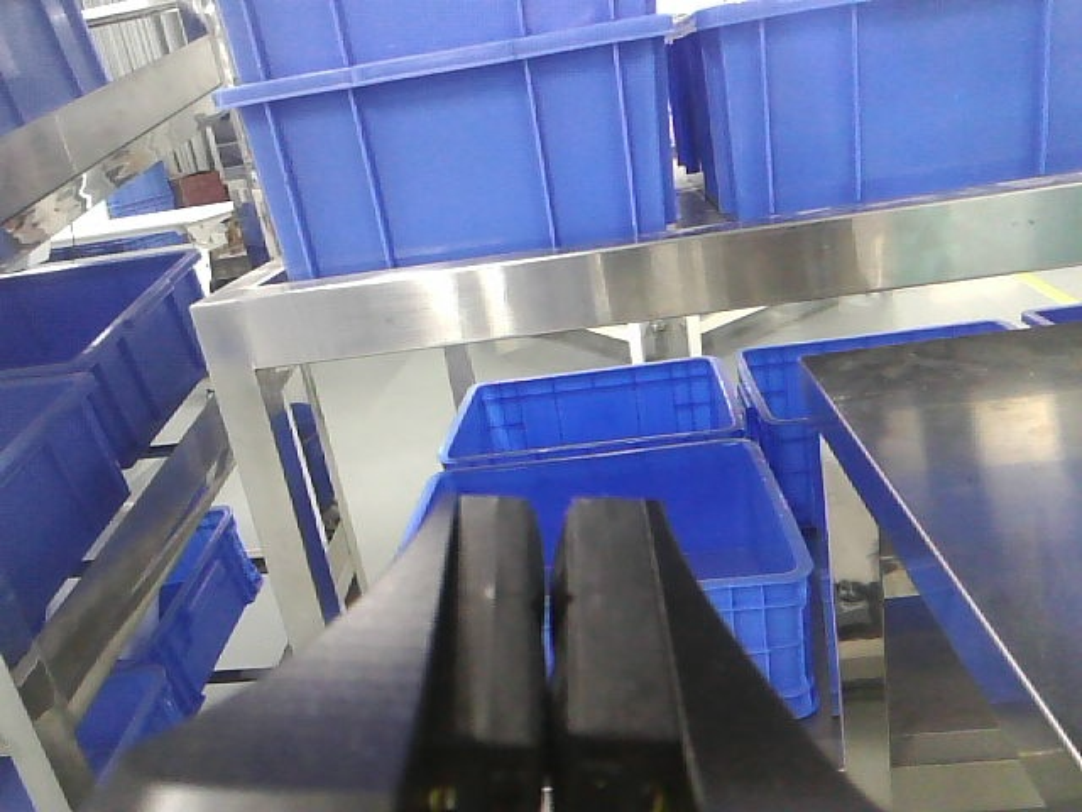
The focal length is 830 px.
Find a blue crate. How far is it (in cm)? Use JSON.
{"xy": [513, 144], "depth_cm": 64.3}
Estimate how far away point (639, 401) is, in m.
1.402
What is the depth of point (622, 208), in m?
0.651
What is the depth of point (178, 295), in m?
1.211
